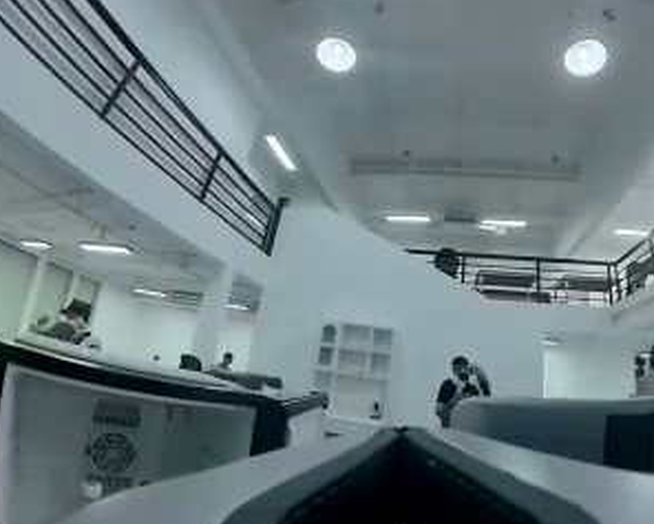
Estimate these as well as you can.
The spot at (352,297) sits 456.8 centimeters from the camera.
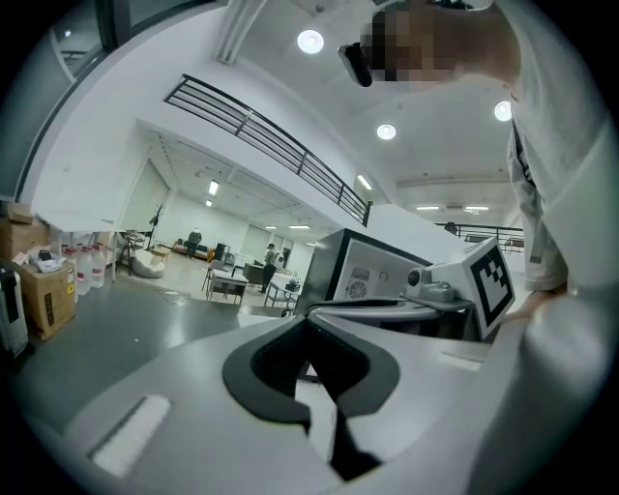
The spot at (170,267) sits 348.9 centimeters from the camera.
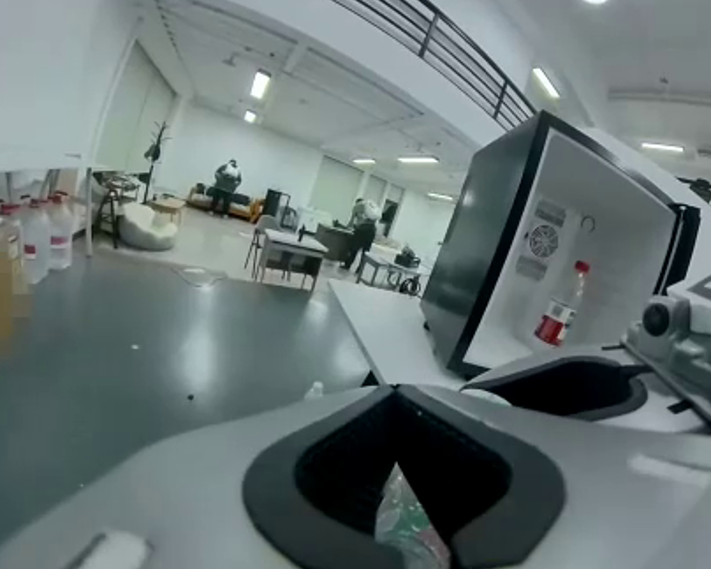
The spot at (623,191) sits 35.2 centimeters from the camera.
